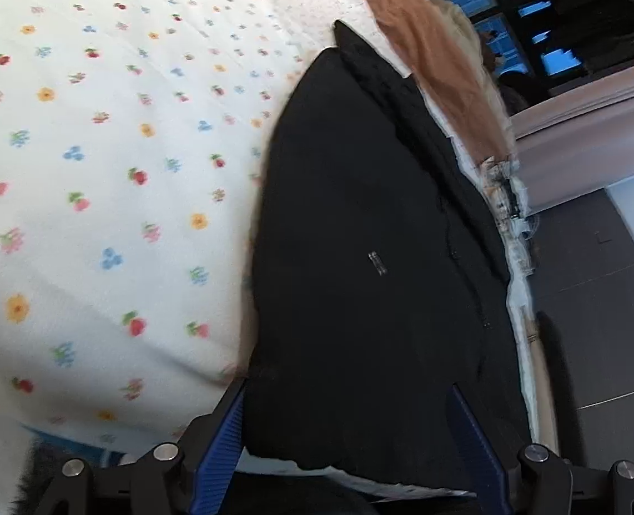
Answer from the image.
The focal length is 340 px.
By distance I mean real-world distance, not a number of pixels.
**Length of the straight line joining point (630, 224) and point (521, 76)?**
around 1.16m

**I'm trying to figure out if point (521, 76) or point (565, 136) is closer to the camera. Which?**
point (565, 136)

**Between point (597, 336) and point (558, 163), how much farther out is the latter?**
around 0.31m

